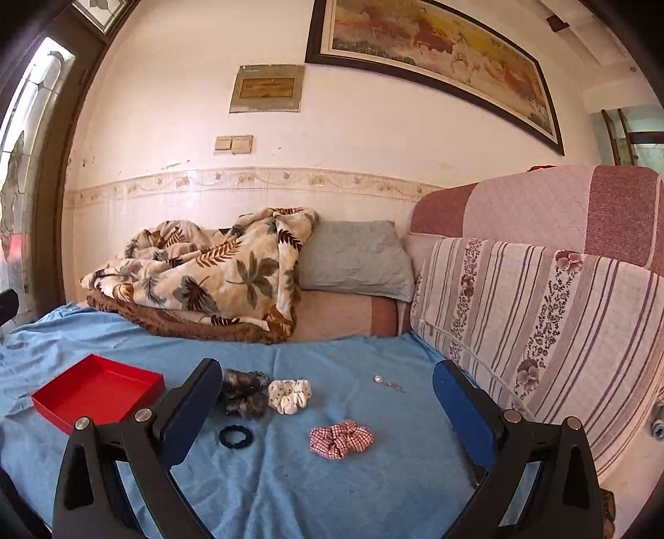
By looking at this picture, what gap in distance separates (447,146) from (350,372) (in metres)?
1.163

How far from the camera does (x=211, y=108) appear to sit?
873 mm

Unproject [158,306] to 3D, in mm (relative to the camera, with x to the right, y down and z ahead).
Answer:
(-513, 60, 652)

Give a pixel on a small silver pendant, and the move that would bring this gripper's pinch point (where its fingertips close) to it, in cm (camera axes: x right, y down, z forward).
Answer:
(377, 379), offset (11.4, 17.6, 42.2)

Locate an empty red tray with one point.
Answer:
(96, 394)

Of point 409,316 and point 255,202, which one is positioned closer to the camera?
point 409,316

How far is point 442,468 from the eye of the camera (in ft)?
0.925

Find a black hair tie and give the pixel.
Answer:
(236, 436)

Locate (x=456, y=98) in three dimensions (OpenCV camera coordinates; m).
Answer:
(0.720, -1.052, 0.994)

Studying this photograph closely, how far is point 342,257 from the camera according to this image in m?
0.790

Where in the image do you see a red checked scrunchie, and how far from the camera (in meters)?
[340,438], 0.328 meters

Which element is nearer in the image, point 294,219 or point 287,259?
point 287,259

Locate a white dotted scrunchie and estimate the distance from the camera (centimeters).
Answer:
[289, 396], 43.5 centimeters

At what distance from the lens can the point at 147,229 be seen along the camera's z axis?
0.925 metres

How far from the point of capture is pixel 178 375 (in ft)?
1.580

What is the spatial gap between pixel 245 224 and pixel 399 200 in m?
0.663

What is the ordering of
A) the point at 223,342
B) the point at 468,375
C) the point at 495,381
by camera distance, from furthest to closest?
the point at 223,342 → the point at 468,375 → the point at 495,381

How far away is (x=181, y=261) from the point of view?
741 millimetres

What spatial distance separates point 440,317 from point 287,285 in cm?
42.9

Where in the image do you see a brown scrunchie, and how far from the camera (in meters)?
(245, 394), 0.414 meters

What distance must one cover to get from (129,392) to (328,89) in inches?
52.02

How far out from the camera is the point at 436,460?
30.0 centimetres

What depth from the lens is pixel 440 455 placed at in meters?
0.312
